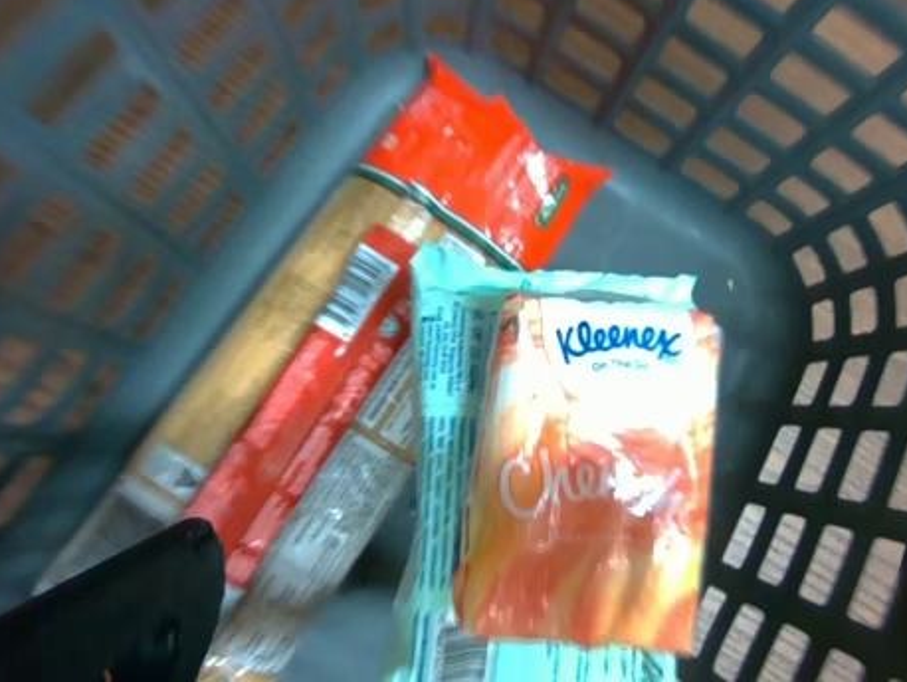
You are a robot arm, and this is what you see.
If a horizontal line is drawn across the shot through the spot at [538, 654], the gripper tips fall above it.
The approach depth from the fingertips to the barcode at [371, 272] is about 141mm.
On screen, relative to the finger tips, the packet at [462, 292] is higher.
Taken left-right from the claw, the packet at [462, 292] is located 22mm left.
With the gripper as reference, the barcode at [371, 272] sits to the left.
